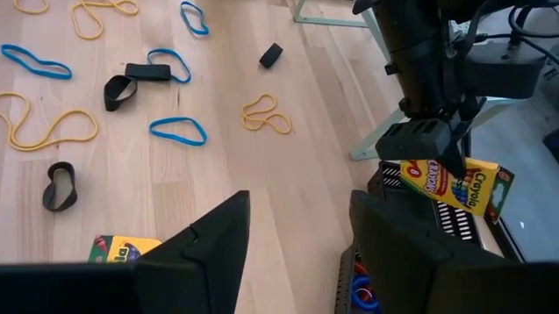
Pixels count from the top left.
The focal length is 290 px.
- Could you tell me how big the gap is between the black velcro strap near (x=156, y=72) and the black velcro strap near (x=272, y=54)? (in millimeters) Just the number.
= 146
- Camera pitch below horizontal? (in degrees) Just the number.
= 57
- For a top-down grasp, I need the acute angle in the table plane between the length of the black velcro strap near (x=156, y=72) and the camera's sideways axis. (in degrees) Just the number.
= 10
